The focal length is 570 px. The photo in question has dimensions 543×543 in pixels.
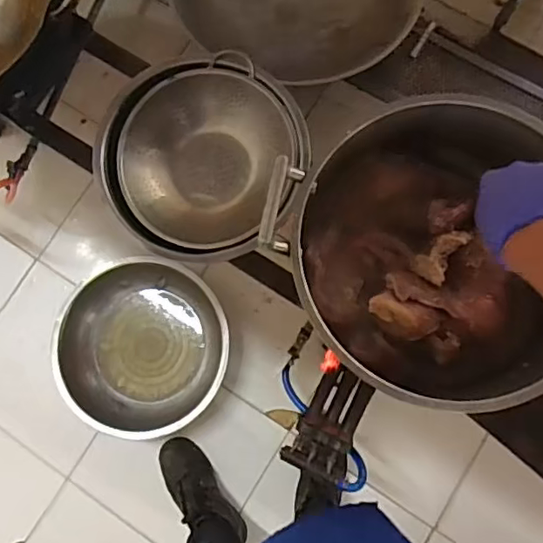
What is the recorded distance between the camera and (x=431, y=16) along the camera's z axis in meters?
1.399

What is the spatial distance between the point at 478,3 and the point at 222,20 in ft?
2.090

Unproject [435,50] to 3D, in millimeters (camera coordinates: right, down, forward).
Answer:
(415, -562, 1421)

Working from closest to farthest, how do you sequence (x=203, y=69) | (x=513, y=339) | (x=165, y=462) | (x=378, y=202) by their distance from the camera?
(x=513, y=339) → (x=378, y=202) → (x=203, y=69) → (x=165, y=462)

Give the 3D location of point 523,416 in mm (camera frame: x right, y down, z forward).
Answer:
(462, 264, 1078)

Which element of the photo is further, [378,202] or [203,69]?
[203,69]

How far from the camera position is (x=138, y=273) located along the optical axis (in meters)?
1.373

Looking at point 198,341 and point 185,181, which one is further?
point 198,341

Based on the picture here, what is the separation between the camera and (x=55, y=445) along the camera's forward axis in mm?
1387

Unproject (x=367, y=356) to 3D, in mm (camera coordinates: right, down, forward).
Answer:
(139, 122, 836)

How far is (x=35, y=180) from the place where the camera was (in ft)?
4.569

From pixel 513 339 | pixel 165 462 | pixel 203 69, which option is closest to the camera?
pixel 513 339

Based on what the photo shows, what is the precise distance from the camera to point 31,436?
1386 mm

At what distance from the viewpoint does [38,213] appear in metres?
1.406

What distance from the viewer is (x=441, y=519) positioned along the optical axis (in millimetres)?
1331

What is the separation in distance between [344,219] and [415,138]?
166 millimetres

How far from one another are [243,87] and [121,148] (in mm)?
264

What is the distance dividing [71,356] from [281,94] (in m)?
0.774

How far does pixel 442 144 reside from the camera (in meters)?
0.860

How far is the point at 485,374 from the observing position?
31.52 inches

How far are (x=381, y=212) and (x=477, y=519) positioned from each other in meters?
0.831

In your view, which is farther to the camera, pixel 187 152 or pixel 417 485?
pixel 417 485

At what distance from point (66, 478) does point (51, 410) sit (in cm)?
16.2
